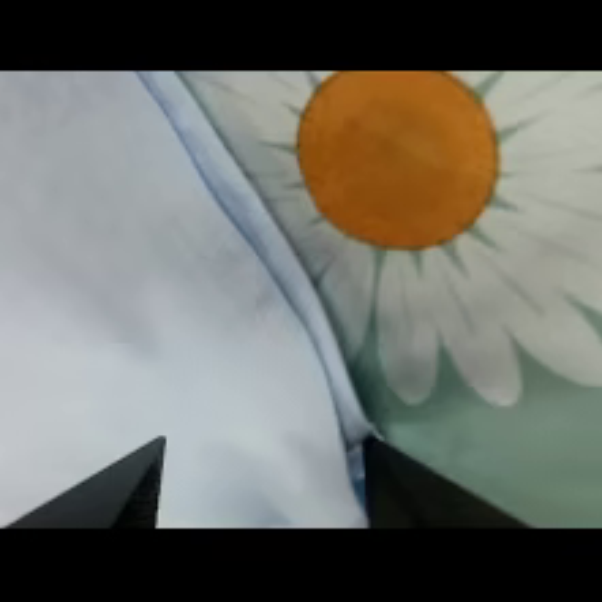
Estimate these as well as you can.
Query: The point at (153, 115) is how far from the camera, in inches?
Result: It's roughly 5.3 inches from the lens.
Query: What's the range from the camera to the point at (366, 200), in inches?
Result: About 5.0 inches from the camera.
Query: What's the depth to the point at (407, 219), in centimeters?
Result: I'd say 12.8 centimeters.
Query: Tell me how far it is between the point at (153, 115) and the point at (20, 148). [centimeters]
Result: I'd say 4.2 centimeters.
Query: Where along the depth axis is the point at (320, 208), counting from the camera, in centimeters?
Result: That's 13.3 centimeters.
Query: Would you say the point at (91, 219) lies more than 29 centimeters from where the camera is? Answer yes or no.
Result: No
